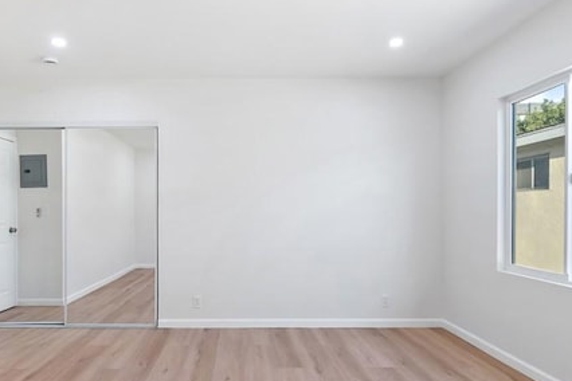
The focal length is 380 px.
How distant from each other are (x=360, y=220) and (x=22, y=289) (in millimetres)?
3929

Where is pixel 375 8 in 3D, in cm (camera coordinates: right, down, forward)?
(59, -123, 275)

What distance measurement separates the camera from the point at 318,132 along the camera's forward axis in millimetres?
4131

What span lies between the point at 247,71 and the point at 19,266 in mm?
3412

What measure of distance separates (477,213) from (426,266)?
32.7 inches

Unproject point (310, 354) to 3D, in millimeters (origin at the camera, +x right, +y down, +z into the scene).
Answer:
(202, 1400, 3200)

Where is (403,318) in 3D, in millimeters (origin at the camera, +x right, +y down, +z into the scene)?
(1224, 1362, 4090)

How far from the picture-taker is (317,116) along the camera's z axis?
4.14 m

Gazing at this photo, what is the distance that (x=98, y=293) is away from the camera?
4.54 meters

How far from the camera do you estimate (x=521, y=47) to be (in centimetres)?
313

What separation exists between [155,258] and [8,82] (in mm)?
2380

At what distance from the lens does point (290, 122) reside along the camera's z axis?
4.10 metres

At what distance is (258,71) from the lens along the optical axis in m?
3.89

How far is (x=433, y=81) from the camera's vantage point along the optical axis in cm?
428

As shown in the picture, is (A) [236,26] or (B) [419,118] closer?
(A) [236,26]

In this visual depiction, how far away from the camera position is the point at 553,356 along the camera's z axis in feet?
8.76

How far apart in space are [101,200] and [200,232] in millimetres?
1616

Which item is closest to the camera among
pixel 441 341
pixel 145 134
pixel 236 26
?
pixel 236 26

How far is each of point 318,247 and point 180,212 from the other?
150 centimetres

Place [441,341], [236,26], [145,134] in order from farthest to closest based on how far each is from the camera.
[145,134] > [441,341] > [236,26]

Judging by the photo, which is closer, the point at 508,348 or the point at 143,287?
the point at 508,348

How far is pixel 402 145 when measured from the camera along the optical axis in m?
4.22

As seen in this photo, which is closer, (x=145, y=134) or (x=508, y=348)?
(x=508, y=348)
